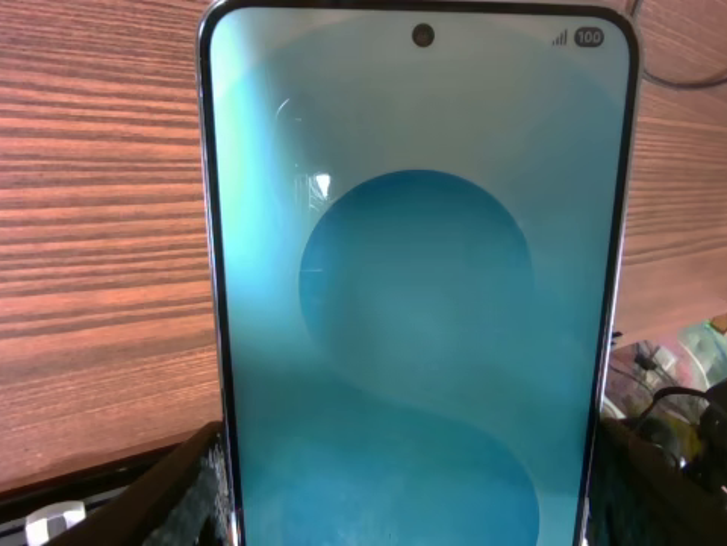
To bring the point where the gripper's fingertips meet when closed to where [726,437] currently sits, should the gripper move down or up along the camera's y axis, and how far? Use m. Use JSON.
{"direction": "down", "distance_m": 0.046}

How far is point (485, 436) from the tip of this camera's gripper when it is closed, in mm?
16

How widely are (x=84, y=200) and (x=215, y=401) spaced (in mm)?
153

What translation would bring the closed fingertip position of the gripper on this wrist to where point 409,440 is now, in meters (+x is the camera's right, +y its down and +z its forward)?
(0.001, -0.001, 0.000)

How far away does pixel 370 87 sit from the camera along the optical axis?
0.268 ft

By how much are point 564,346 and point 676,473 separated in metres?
0.028

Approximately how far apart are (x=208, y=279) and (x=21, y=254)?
2.94 inches

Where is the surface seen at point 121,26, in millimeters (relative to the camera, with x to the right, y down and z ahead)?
(-81, -83, 173)

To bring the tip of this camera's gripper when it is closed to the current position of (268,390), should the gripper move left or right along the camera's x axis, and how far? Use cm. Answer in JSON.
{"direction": "left", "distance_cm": 2.6}

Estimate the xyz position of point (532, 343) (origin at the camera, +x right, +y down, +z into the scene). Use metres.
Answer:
(0.032, 0.013, 0.089)

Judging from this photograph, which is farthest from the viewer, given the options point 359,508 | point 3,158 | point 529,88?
point 3,158

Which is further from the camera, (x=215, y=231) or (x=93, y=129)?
(x=93, y=129)

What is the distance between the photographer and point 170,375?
0.282 meters

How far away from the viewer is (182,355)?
0.277m

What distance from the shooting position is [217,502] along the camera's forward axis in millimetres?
85

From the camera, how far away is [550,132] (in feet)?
0.265

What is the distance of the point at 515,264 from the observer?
86 millimetres

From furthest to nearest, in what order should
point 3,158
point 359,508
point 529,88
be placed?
1. point 3,158
2. point 359,508
3. point 529,88

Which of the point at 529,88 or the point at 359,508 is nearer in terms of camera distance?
the point at 529,88

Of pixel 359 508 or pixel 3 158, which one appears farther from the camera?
pixel 3 158

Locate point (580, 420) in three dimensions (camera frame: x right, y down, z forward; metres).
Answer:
(0.043, 0.029, 0.092)

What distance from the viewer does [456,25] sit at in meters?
0.078

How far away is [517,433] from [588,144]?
0.182ft

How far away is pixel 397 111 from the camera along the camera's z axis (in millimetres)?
82

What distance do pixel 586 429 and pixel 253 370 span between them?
0.205 feet

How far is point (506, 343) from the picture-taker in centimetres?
9.0
